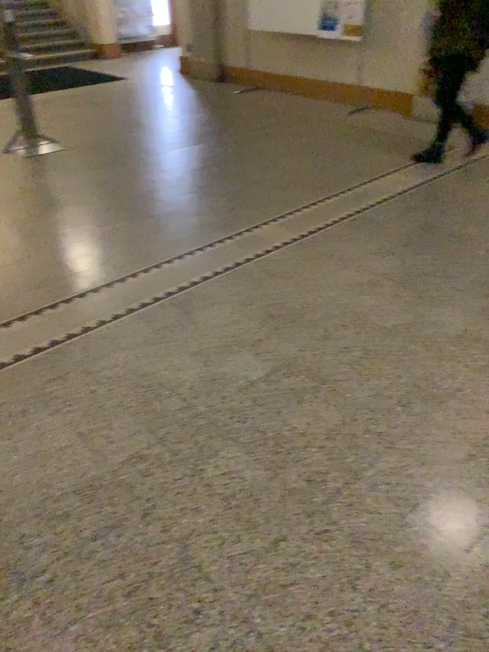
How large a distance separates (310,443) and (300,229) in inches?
75.7

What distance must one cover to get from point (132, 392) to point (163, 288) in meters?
0.88

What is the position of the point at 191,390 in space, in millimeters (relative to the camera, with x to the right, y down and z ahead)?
(-216, 292, 2227)

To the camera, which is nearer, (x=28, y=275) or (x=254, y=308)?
(x=254, y=308)

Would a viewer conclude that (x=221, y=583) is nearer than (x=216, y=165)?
Yes

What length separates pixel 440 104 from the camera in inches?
168

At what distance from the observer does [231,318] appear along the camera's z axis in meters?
2.68

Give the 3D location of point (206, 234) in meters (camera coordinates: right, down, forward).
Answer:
(-0.24, -0.55, 3.53)

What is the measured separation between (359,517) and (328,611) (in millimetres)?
324

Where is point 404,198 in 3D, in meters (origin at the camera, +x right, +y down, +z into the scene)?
(1.20, -0.89, 3.99)

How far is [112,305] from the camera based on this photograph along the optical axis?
2809 millimetres

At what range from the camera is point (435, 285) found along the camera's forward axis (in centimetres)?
291

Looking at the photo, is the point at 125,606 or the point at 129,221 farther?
the point at 129,221

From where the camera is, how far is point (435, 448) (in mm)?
1927

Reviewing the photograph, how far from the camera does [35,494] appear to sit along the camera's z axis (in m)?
1.79

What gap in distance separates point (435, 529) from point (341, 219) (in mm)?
2455

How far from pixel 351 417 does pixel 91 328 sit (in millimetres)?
1328

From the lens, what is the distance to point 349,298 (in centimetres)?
282

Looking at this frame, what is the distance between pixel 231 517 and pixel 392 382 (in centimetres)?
92

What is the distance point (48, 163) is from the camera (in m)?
4.86

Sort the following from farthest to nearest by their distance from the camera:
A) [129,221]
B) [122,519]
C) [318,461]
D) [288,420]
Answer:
[129,221]
[288,420]
[318,461]
[122,519]

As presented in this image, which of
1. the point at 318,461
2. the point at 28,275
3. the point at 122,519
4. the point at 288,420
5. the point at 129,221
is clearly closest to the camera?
the point at 122,519

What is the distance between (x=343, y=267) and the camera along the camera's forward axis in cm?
311
